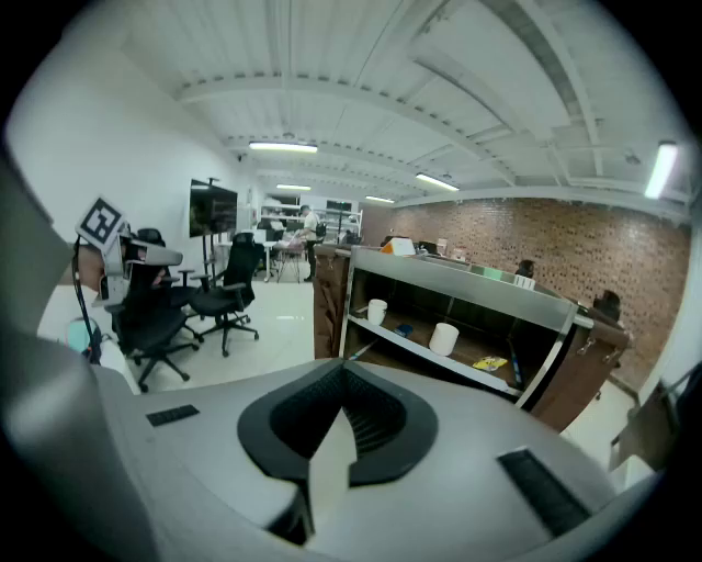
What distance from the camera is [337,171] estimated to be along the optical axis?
4184 millimetres

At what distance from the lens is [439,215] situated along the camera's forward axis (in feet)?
13.556

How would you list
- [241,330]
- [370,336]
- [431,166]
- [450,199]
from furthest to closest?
[450,199]
[431,166]
[241,330]
[370,336]

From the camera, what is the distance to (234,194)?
236.2 centimetres

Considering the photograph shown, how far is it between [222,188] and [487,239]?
17.156ft

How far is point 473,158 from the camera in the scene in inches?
87.19

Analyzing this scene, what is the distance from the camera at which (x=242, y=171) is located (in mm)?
3280

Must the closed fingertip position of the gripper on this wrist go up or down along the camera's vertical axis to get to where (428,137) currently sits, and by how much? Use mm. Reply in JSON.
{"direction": "up", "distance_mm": 2388}

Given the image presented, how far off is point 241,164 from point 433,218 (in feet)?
17.444

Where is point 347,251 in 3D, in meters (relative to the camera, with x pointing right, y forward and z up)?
(-0.004, 0.705, 0.123)

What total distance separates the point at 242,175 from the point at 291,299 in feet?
11.452

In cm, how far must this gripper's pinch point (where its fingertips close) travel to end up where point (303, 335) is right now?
175.7

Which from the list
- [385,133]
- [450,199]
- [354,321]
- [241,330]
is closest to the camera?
[354,321]

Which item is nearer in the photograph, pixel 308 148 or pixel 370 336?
pixel 370 336

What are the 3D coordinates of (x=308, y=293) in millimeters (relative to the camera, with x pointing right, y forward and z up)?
(-670, 2780, -223)

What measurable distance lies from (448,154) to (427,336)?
3494 mm

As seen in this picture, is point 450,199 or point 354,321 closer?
point 354,321

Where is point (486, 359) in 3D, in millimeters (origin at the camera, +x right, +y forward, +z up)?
(468, 433, -267)

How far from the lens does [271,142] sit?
2.118m

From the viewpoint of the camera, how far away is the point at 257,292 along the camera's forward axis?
8.394 ft

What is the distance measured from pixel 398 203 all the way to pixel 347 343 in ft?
18.018

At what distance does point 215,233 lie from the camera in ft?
6.712

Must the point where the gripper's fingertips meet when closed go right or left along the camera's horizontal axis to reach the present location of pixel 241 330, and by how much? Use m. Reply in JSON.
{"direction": "left", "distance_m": 1.159}

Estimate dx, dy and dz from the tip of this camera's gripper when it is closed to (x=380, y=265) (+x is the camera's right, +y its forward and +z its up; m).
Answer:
(0.122, 0.479, 0.109)

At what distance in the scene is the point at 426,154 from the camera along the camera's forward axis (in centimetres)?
260.8

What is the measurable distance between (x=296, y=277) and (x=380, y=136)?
10.441 feet

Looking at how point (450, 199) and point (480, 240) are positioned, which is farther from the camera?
point (450, 199)
